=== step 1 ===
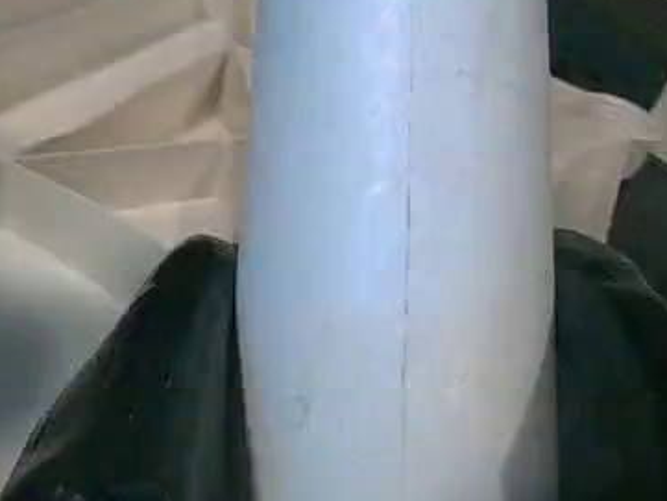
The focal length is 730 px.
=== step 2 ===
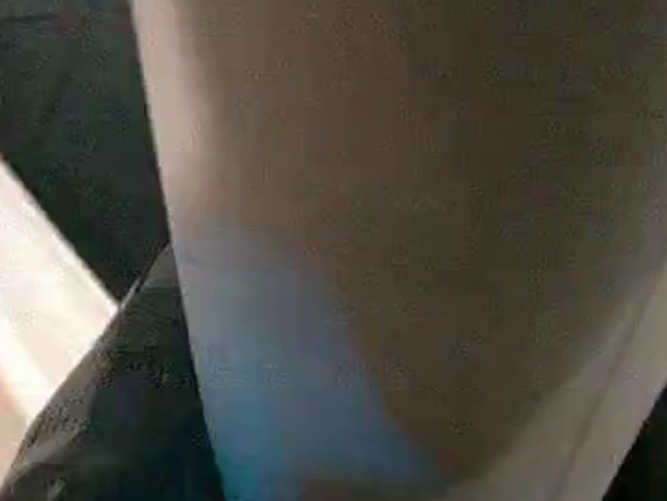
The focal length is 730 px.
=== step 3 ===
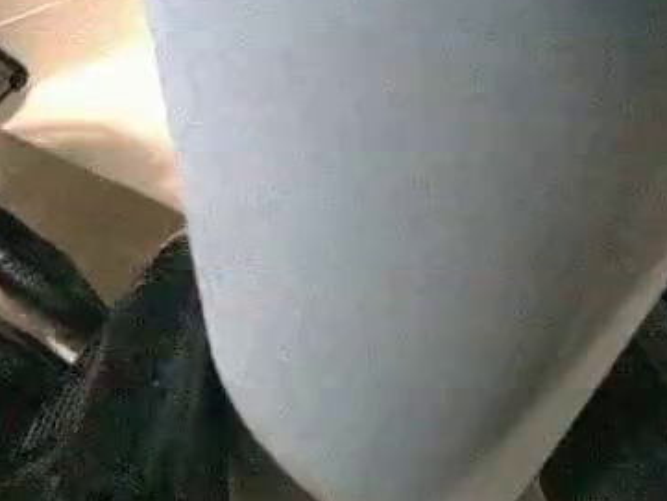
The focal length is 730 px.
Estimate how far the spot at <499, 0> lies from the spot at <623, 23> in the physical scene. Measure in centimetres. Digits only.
0.7
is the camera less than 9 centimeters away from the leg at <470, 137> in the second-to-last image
yes
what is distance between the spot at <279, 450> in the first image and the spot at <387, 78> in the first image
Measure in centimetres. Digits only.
4.5
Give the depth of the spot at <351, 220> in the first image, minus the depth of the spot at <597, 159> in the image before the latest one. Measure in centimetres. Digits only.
4.1
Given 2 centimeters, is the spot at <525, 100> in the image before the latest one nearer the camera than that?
no
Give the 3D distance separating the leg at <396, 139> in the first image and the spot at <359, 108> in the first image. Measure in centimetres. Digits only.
0.6
